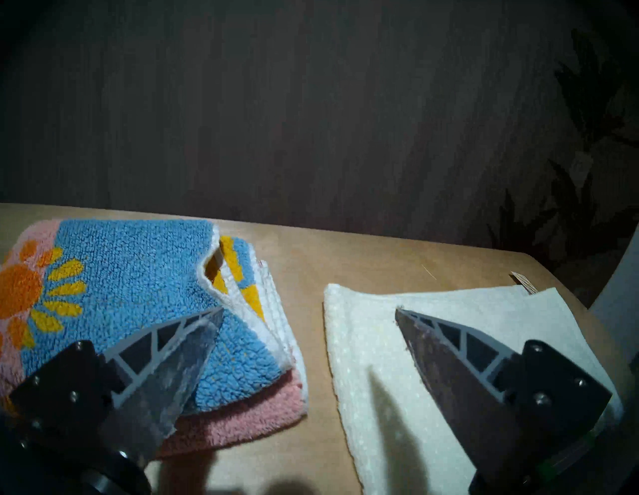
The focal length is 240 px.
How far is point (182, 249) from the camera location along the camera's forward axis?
0.476 feet

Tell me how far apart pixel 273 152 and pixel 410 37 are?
0.550 metres

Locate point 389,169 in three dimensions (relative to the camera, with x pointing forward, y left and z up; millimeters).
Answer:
(852, -265, 276)

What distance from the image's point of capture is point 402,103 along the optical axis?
0.732m

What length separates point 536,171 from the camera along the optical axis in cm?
93.9

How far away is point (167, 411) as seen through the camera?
67mm

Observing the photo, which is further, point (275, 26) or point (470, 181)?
point (470, 181)

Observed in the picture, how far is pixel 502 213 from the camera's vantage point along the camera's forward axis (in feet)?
3.055

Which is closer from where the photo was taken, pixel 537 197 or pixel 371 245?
pixel 371 245

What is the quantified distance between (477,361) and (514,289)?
0.346 metres

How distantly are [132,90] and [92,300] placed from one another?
810 millimetres

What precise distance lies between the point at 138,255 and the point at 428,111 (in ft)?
2.983

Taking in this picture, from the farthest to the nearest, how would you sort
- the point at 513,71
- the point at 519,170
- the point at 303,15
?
the point at 519,170 > the point at 513,71 > the point at 303,15

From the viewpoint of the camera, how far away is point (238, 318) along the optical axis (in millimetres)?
112

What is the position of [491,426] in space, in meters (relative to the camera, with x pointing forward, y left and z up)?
(0.049, -0.044, -0.045)

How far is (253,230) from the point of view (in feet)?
0.996

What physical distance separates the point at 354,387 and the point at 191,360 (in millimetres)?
110

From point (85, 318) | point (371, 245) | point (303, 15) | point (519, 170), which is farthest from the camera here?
point (519, 170)

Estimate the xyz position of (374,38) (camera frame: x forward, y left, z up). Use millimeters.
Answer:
(617, -170, 600)

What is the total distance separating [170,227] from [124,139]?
2.551 ft

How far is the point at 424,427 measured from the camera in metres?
0.135

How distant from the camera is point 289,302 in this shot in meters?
0.215
